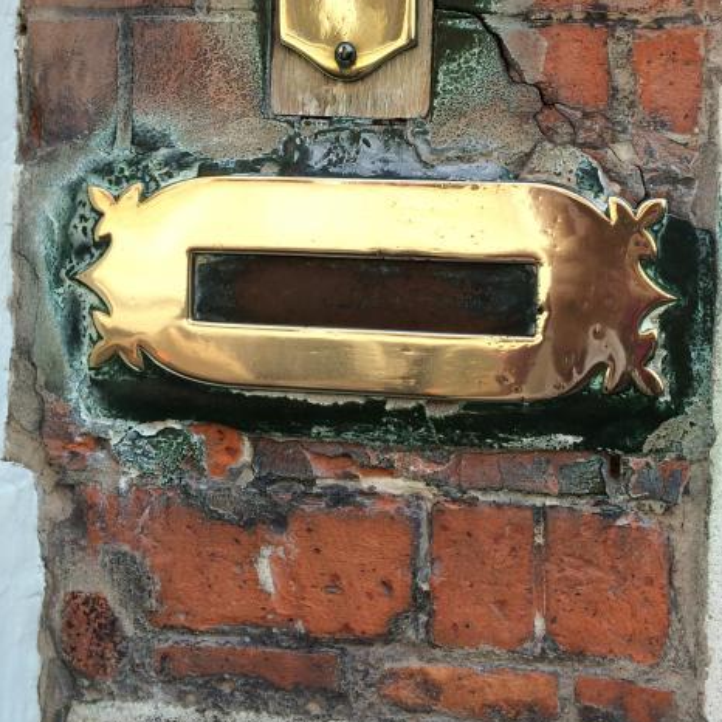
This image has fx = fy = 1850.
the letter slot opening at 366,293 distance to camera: 92.8 centimetres
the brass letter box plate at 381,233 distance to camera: 92.2 centimetres
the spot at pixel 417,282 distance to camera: 92.5 centimetres
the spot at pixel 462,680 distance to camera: 94.5 centimetres
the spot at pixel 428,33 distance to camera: 93.4 centimetres
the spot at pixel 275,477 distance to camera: 95.8 centimetres
